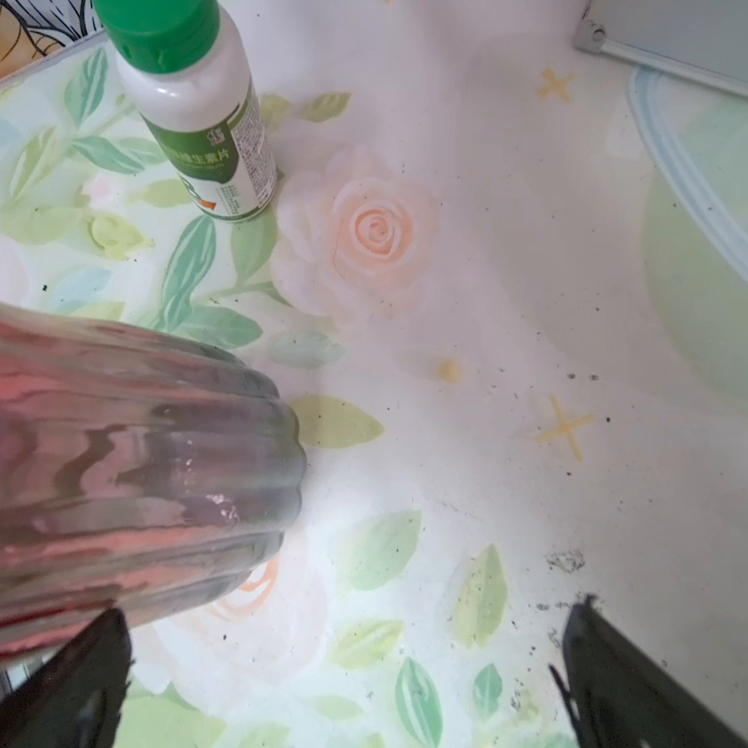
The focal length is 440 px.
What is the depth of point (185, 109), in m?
0.170
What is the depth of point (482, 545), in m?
0.213
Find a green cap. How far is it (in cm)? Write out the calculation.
Pixel: (159, 17)
Edge pixels: (100, 20), (219, 20)
Size in the image = 219 - 100 = 119 px
Real size ≈ 4.0 cm
Distance = focal length · real size / size in the image = 440 · 4.0 / 119 = 14.8 cm
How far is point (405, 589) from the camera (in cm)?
21.2
